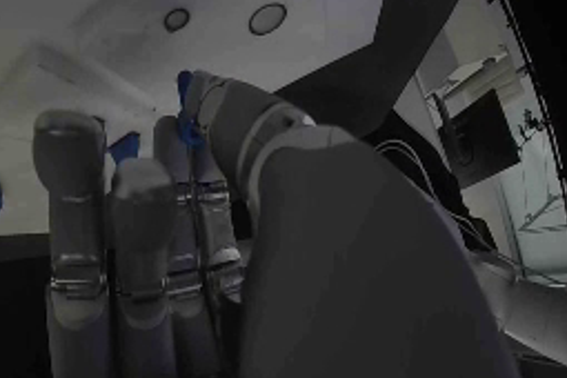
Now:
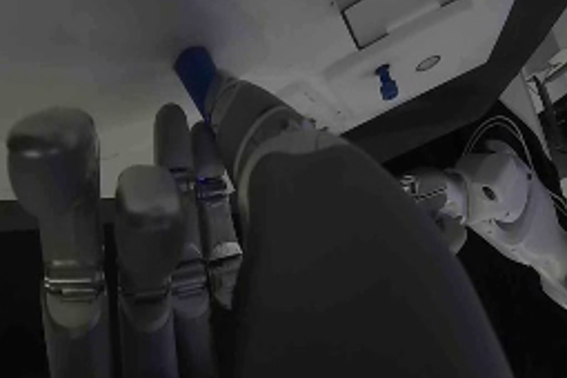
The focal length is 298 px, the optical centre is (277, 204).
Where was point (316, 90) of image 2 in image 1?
[80, 66]
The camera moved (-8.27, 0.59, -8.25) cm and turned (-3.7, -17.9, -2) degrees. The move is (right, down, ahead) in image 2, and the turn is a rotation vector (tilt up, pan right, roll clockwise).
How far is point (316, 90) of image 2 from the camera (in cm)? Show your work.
Match in image 1: (80, 66)
Lens distortion: too large to triangulate
Depth ≈ 22.2 cm
